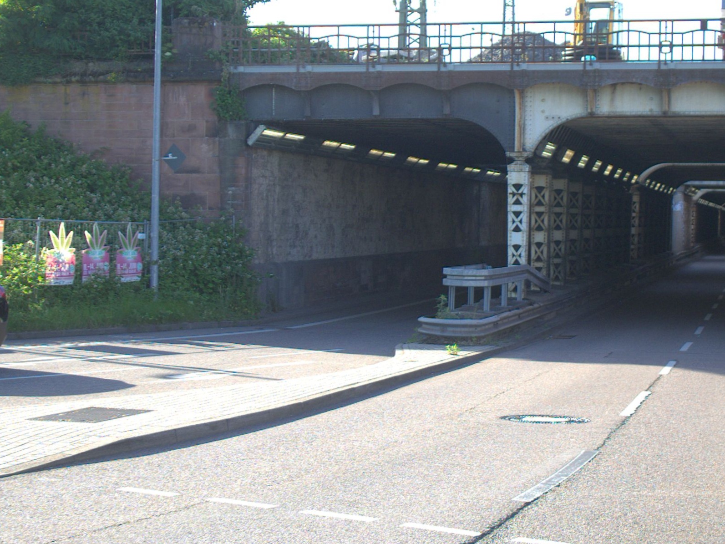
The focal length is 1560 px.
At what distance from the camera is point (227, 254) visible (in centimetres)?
3373

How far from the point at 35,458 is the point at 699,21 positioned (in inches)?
960

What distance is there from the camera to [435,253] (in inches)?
2079

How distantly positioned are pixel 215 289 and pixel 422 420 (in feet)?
62.7

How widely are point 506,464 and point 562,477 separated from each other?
2.48ft

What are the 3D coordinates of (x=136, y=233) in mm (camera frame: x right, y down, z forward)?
(-4839, -816, 33336)

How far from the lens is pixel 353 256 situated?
4311 cm

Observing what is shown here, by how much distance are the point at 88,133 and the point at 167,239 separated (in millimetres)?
3833

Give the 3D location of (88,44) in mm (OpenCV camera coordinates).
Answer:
(-6287, -5179, 35737)

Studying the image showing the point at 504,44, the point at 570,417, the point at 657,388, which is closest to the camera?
the point at 570,417

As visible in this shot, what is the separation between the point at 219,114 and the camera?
35043 mm

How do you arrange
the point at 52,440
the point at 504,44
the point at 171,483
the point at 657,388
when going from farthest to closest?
the point at 504,44
the point at 657,388
the point at 52,440
the point at 171,483

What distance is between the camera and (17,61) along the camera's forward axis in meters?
36.0

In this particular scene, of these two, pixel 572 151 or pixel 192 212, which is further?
pixel 572 151

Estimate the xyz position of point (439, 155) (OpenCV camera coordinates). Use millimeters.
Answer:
(2467, -3693, 49759)

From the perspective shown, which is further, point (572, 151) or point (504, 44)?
point (572, 151)

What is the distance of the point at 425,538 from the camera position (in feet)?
27.9

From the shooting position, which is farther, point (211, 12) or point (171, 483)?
point (211, 12)

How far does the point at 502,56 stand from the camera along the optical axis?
118 feet

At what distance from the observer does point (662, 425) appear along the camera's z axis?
1493 cm

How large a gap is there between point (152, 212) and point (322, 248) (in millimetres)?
6988

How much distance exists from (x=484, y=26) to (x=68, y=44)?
9.52 metres

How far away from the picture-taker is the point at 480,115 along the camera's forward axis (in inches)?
1352
